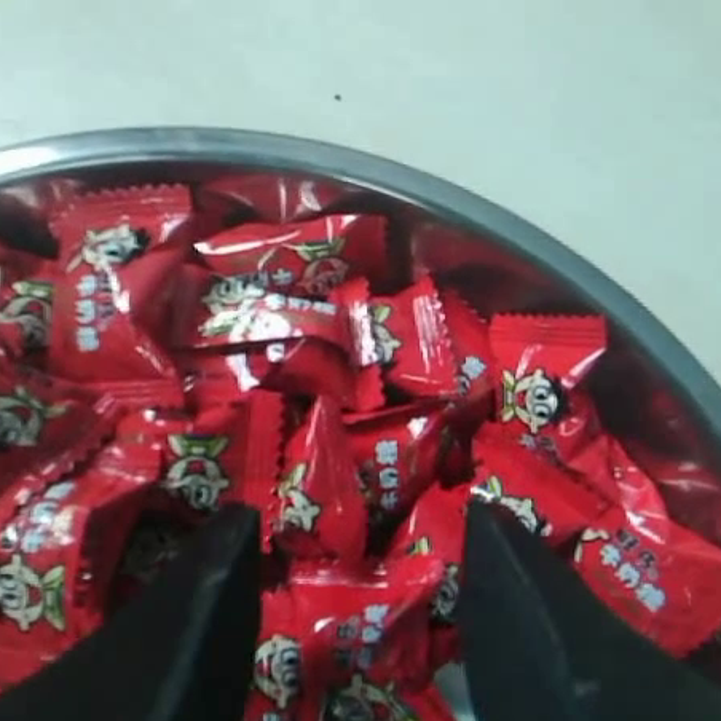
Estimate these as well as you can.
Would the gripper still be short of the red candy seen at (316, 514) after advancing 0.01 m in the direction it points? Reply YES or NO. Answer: YES
